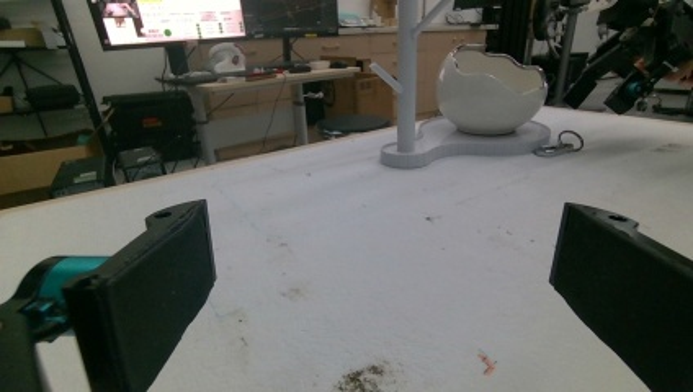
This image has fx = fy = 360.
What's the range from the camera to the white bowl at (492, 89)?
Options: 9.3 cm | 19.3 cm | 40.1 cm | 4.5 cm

40.1 cm

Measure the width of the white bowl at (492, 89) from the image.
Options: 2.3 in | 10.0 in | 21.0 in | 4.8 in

4.8 in

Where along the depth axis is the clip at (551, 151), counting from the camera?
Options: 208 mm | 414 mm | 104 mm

414 mm

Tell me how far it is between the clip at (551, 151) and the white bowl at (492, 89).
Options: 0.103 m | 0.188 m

0.103 m

